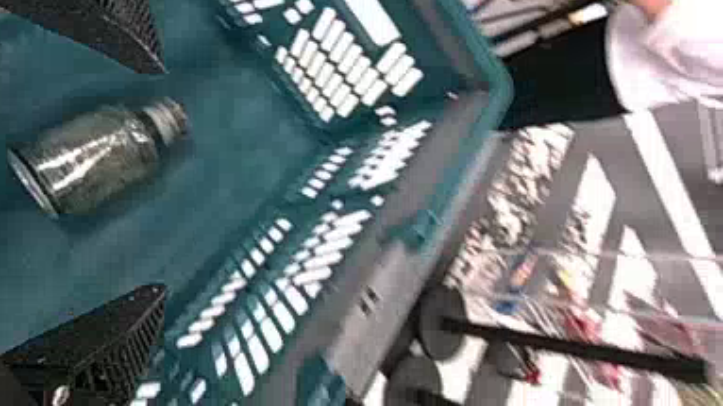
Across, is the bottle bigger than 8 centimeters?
no
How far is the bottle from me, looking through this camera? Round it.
about 31 centimeters
